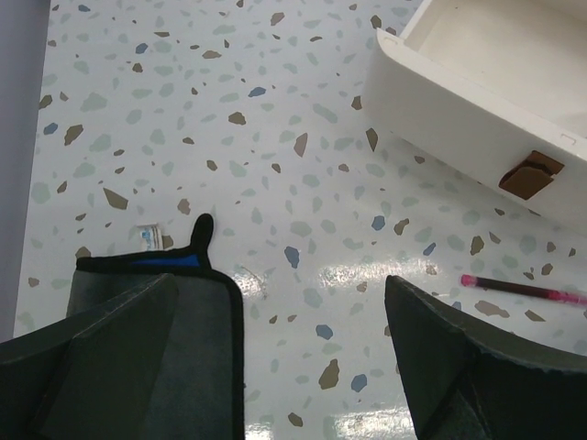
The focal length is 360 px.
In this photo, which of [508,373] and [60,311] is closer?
[508,373]

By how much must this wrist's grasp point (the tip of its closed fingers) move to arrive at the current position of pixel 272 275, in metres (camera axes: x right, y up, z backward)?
(-0.016, -0.024, -0.183)

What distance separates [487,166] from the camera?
0.259m

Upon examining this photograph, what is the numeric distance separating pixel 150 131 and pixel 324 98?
0.187 m

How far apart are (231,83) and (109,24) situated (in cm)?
16.8

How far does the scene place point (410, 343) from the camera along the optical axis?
0.115 m

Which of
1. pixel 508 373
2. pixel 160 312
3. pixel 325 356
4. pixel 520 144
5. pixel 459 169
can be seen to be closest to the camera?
pixel 508 373

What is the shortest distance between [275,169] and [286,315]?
0.144 meters

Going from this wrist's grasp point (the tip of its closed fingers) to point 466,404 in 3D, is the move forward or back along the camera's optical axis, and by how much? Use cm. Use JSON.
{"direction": "back", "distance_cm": 7.0}

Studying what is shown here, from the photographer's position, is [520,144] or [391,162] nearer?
[520,144]

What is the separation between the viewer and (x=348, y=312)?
0.322 meters

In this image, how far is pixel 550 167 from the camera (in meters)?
0.221

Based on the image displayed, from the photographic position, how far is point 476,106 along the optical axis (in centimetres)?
21.9

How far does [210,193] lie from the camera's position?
353 millimetres

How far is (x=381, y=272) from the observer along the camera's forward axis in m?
0.332

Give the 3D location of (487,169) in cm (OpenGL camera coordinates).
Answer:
(13.8, 4.0, -26.0)

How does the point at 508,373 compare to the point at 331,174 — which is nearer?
the point at 508,373

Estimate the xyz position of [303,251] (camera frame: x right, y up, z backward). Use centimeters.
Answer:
(0.4, -2.7, -33.7)

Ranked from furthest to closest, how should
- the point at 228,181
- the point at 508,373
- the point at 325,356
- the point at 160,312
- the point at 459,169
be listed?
the point at 228,181 → the point at 325,356 → the point at 459,169 → the point at 160,312 → the point at 508,373

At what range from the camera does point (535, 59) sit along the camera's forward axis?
0.298 metres

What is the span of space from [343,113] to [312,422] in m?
0.297

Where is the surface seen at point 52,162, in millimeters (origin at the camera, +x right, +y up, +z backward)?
(-252, 62, -361)

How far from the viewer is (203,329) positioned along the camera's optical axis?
1.019ft

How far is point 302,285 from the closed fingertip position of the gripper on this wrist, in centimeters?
18.4

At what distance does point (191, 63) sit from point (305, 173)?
0.604 ft

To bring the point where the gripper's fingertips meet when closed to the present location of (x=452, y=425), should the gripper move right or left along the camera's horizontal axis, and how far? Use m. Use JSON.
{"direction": "right", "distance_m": 0.045}

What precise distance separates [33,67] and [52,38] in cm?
4.2
